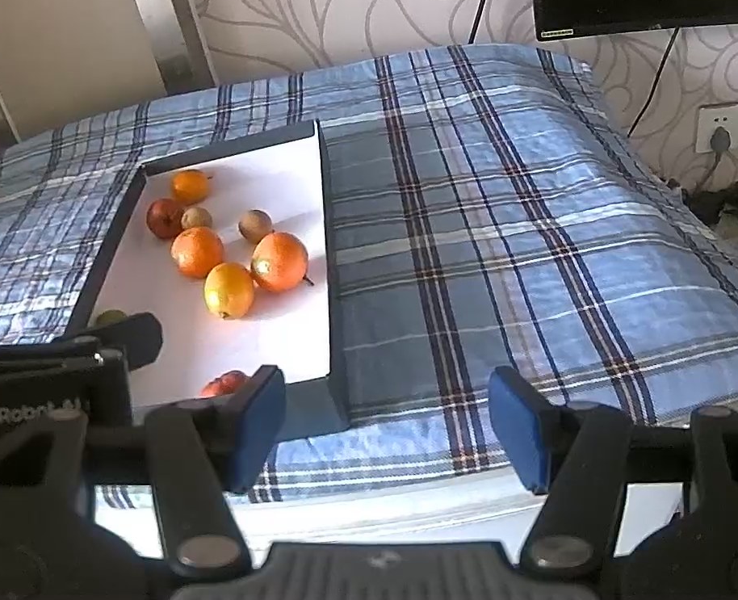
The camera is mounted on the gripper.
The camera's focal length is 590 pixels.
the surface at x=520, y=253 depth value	38.6 cm
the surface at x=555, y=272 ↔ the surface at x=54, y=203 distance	53.8 cm
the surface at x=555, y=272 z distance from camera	36.4 cm
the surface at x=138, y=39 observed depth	73.3 cm
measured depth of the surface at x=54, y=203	60.6 cm
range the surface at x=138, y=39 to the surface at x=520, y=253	63.6 cm
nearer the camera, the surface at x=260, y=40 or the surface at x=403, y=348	the surface at x=403, y=348
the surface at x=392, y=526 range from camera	31.6 cm
